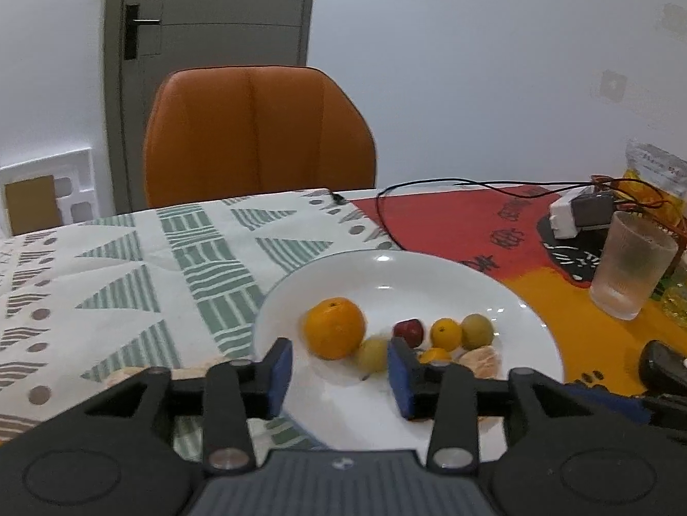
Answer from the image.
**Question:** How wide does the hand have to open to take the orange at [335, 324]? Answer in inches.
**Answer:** 1.6

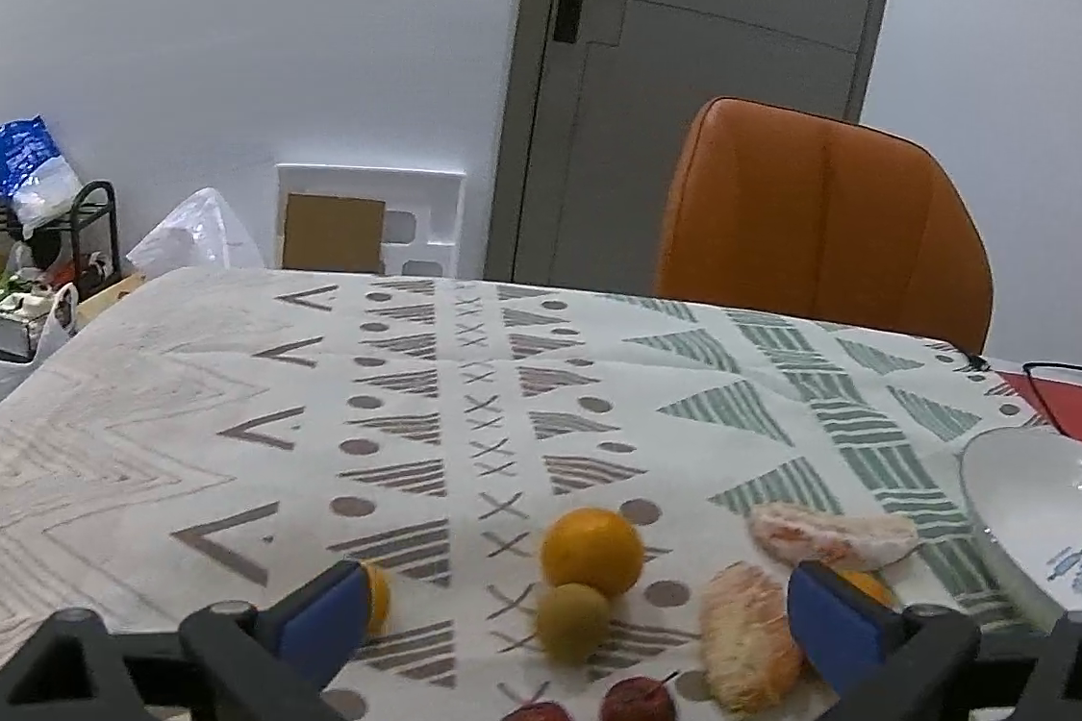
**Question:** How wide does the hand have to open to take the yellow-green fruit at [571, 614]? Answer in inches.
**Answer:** 1.0

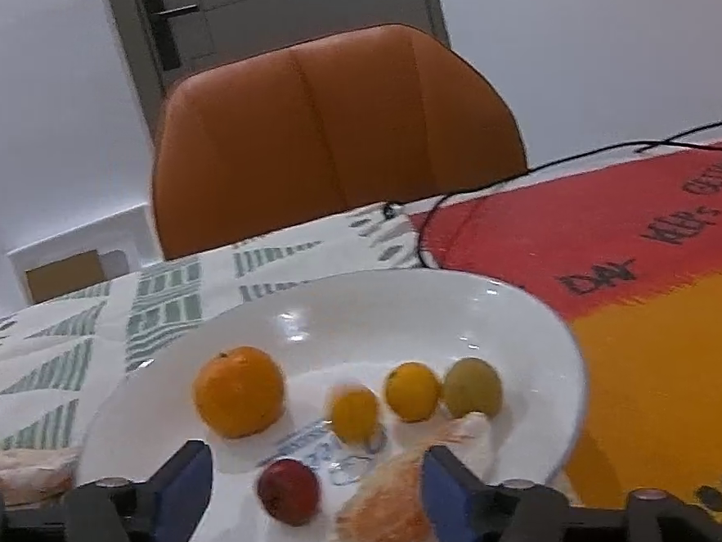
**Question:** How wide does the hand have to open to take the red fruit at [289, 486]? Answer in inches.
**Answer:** 1.0

